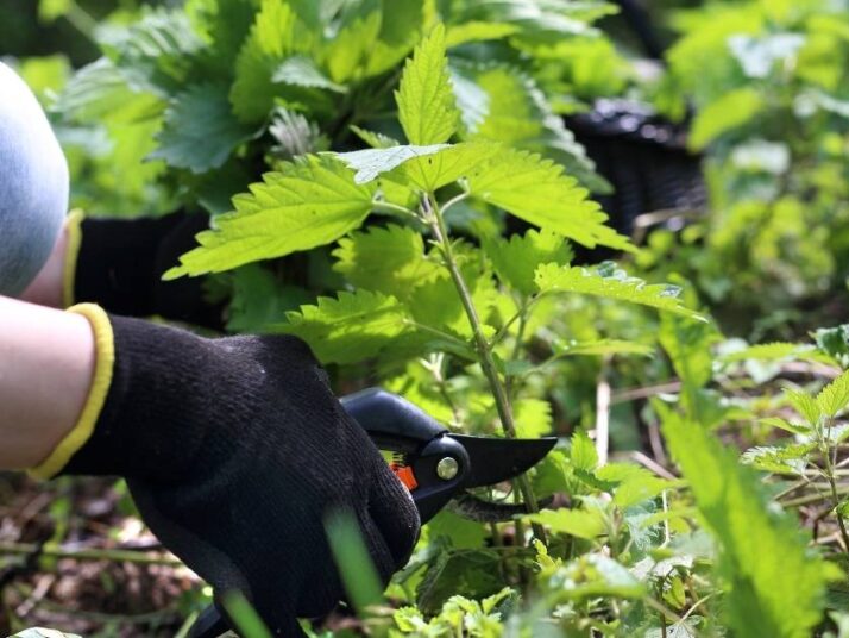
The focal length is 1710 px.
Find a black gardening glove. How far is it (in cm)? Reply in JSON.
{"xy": [142, 267], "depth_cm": 103.3}
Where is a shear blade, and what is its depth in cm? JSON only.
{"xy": [501, 457], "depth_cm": 77.0}
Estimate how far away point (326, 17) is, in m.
0.949
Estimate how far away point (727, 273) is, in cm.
127.9
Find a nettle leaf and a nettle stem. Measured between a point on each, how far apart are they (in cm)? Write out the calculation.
Nettle leaf: pixel (282, 217), depth ≈ 74.9 cm
Nettle stem: pixel (478, 346), depth ≈ 78.7 cm
Difference in the image plane ≈ 10.1 cm
Depth difference = 78.7 − 74.9 = 3.8 cm
Total distance = √(difference in the image plane² + depth difference²) = √(10.1² + 3.8²) = 10.8 cm
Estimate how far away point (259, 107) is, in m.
0.924
